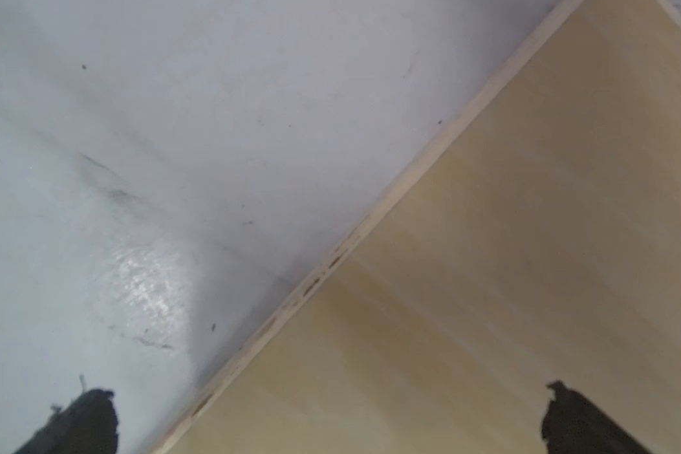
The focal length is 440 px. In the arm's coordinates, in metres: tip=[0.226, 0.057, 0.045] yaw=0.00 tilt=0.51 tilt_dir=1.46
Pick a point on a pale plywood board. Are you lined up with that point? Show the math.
Pale plywood board: at (617, 246)
Spot straight below the gripper: (333, 356)
Gap right in the picture ≈ 0.086 m
Gap up in the picture ≈ 0.030 m
Picture right, in the arm's axes = (cos(yaw), sin(yaw)) = (cos(0.00), sin(0.00)) = (1.000, 0.000)
Picture up, in the arm's axes = (-sin(yaw), cos(yaw)) = (0.000, 1.000)
Move = gap right × picture right + gap up × picture up = 0.086 × (1.000, 0.000) + 0.030 × (0.000, 1.000) = (0.086, 0.030) m
New position = tip + move = (0.226, 0.057) + (0.086, 0.030) = (0.312, 0.087) m
Distance to move = √(0.086² + 0.030²) = 0.091 m
Lined up (within 0.02 m)? 0.091 ≥ 0.02, so no
